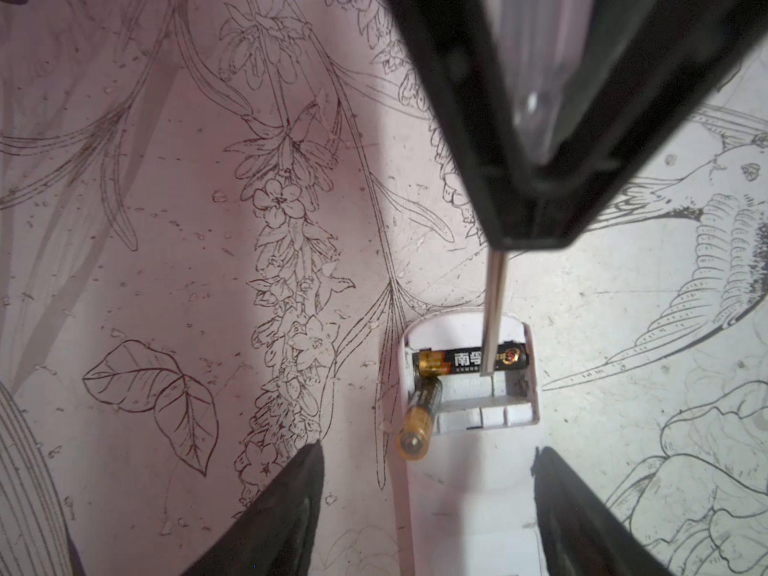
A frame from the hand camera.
1. Horizontally, is the gripper to the left or right of the batteries near (x=462, y=362) in the frame?
left
2. Image-space vertical direction of the white remote control near (x=469, y=474) relative to the batteries near (x=462, y=362): up or down?
down
3. if the gripper shifts left, is it moving toward the white remote control near (x=469, y=474)? Answer yes or no.
No.
